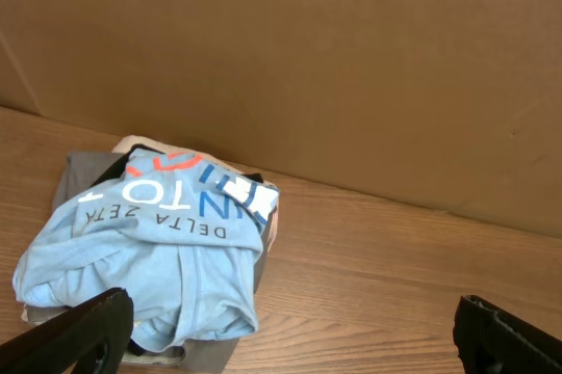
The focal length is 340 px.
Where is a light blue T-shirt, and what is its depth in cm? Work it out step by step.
Location: (154, 235)
Edge pixels: (58, 208), (252, 283)
Size in the image = sqrt((252 - 58)^2 + (283 - 208)^2) = 208 px
Physical size ≈ 21.8 cm
Depth = focal length * physical size / size in the image = 340 * 21.8 / 208 = 35.6 cm
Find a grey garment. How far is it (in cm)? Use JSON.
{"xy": [205, 354], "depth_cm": 41.1}
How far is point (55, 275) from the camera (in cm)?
31.6
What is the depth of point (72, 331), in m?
0.070
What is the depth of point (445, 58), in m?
0.405
